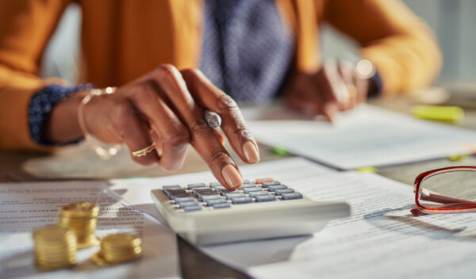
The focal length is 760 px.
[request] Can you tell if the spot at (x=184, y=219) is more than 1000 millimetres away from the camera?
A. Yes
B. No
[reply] B. No
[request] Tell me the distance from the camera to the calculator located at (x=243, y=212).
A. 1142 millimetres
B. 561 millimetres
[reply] B. 561 millimetres
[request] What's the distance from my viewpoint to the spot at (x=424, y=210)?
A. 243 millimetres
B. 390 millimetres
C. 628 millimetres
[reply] C. 628 millimetres
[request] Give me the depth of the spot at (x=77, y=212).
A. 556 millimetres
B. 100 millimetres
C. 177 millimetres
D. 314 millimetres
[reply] A. 556 millimetres
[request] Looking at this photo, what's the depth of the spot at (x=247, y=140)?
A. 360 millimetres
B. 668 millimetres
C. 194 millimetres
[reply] B. 668 millimetres
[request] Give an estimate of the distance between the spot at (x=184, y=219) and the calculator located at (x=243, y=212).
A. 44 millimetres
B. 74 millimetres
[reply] A. 44 millimetres
